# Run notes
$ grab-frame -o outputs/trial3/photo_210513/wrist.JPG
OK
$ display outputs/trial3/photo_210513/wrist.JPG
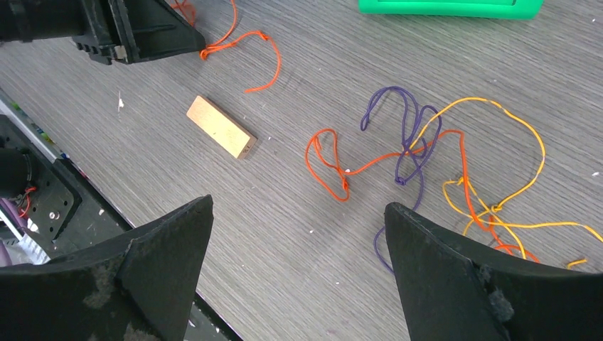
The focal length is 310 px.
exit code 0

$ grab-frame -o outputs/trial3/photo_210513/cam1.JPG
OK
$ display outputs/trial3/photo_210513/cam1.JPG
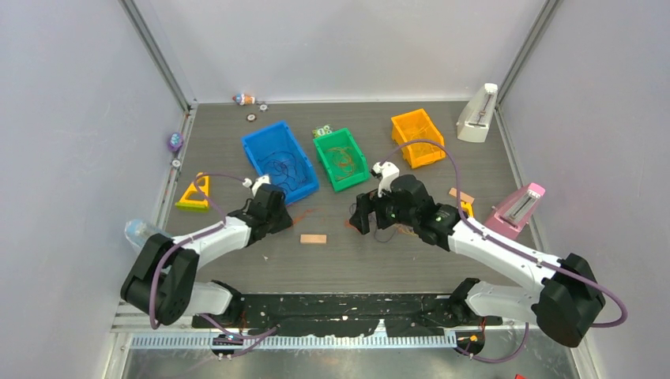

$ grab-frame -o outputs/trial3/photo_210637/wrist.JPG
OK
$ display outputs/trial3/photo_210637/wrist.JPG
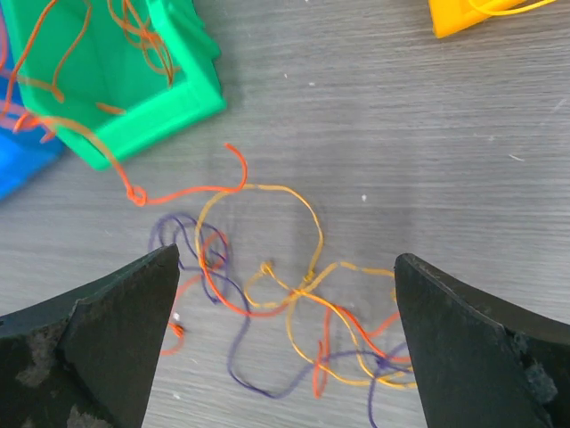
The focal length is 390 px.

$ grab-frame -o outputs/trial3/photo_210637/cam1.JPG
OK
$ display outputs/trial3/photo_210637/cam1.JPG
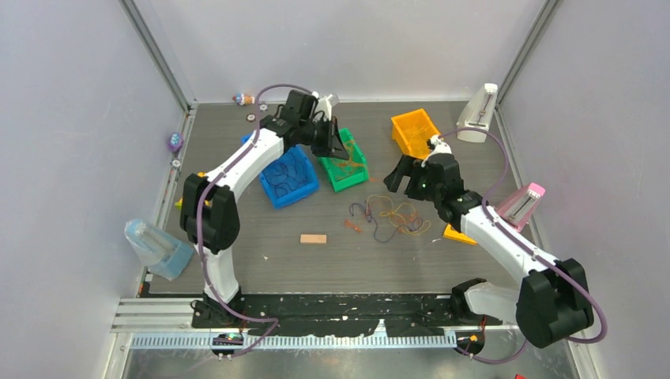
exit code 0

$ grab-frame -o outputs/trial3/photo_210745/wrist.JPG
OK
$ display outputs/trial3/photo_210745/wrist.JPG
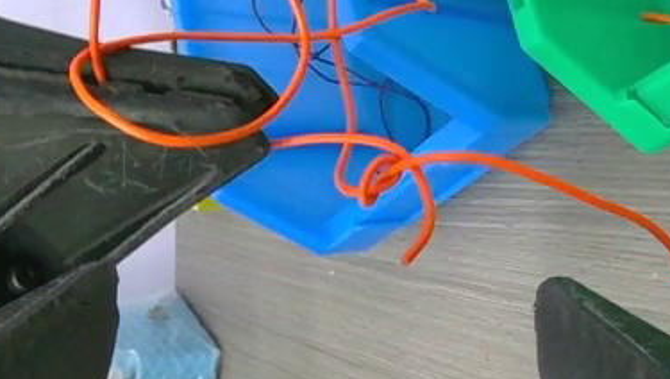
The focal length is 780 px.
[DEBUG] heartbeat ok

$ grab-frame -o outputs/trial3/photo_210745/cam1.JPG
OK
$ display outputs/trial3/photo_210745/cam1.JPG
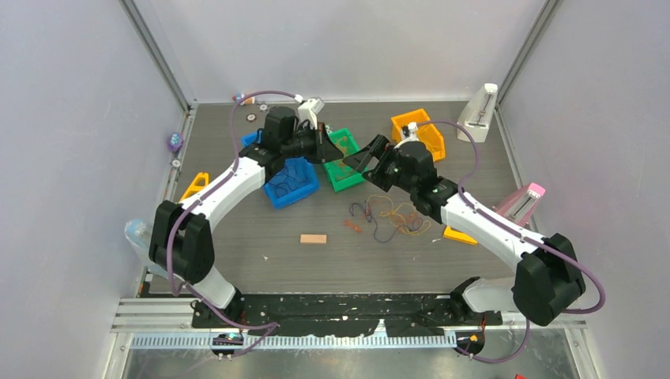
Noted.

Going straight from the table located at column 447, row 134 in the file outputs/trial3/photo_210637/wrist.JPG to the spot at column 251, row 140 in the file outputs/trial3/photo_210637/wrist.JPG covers 13.8 cm.
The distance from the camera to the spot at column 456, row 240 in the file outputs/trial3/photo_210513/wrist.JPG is 9.4 cm.
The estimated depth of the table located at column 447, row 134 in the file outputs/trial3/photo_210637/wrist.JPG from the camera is 24.6 cm.
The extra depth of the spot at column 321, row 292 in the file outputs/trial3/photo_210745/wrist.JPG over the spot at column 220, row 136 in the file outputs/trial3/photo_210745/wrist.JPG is 36.6 cm.
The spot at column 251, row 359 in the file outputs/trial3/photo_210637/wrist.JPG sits 28.3 cm from the camera.
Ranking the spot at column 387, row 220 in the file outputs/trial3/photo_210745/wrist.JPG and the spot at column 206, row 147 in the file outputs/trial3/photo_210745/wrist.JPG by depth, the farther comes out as the spot at column 387, row 220 in the file outputs/trial3/photo_210745/wrist.JPG.
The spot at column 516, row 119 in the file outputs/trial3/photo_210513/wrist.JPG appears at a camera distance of 22.4 cm.
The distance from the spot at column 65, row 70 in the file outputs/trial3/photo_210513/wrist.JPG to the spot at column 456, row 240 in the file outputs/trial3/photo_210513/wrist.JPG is 48.2 cm.
